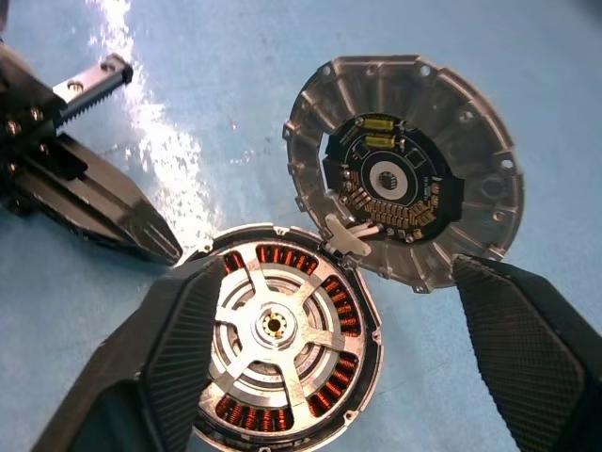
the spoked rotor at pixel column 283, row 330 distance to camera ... 16 cm.
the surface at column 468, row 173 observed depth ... 12 cm.
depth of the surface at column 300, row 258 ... 18 cm.
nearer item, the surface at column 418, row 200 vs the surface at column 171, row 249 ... The surface at column 418, row 200.
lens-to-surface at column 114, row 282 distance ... 18 cm.
